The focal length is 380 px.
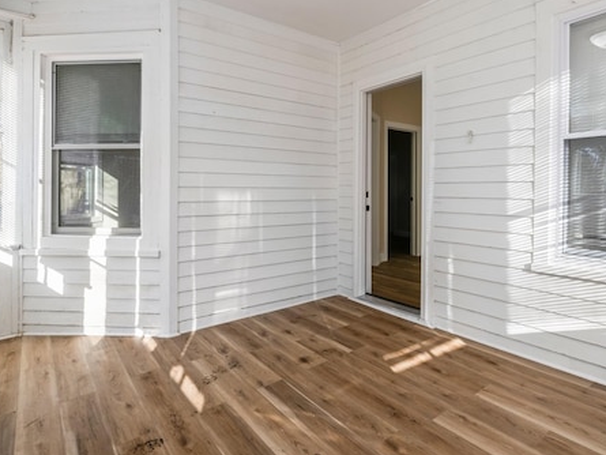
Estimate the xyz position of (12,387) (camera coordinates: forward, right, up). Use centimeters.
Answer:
(242, -174, -96)

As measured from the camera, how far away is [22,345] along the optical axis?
10.1 feet

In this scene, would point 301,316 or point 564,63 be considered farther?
point 301,316

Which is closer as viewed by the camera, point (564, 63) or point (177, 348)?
point (564, 63)

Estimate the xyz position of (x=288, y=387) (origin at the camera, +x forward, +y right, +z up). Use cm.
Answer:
(231, -8, -96)

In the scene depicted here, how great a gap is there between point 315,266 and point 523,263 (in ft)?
6.70

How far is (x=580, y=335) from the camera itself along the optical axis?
2.28m

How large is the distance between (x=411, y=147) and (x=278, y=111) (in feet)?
11.1

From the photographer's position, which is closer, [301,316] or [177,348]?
[177,348]

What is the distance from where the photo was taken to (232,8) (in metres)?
3.31

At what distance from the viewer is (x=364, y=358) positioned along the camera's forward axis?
2.64 meters

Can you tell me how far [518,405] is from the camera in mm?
2023

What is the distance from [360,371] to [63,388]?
5.95 feet

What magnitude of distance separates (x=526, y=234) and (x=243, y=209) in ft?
7.69

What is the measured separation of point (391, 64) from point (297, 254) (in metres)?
2.06

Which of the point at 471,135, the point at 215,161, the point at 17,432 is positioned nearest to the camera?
the point at 17,432

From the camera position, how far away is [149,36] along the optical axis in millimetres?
3093

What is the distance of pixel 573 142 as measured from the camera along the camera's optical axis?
2318 mm

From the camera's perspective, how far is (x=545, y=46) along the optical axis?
2.34m

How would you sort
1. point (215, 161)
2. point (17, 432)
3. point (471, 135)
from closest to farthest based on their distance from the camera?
1. point (17, 432)
2. point (471, 135)
3. point (215, 161)

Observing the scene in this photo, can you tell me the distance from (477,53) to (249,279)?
2708mm

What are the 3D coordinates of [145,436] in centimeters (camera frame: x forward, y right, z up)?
(190, -75, -101)

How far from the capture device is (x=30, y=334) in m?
3.27
